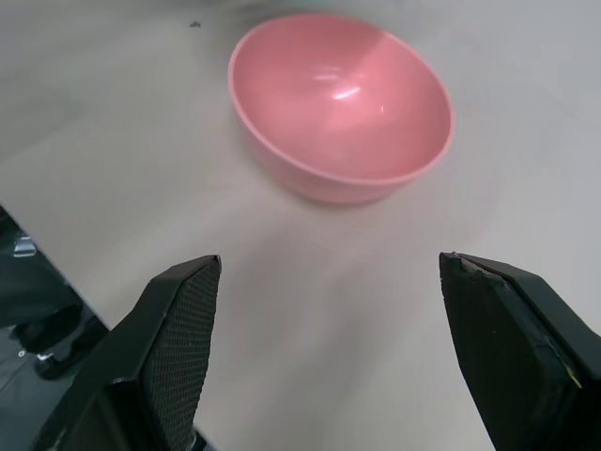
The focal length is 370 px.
Report the depth value at the pink bowl at (343, 107). Reply in plain English.
=> Looks like 274 mm.
Which of these two is further from the camera: pixel (249, 204), pixel (83, 257)? Reply in plain English.
=> pixel (249, 204)
From the camera's point of view, is pixel (73, 278) or pixel (368, 148) farther away? Reply in plain English.
=> Probably pixel (368, 148).
what depth is pixel (375, 137) at
Reply in plain English.
=> Pixel (375, 137) sits about 265 mm away.
Given pixel (493, 269) and pixel (364, 64), return the one farther from the camera. Reply in plain English.
=> The more distant is pixel (364, 64).
Give an estimate of the distance between pixel (493, 269) and the pink bowl at (343, 107). Reply in plain English.
=> Best guess: 218 mm.
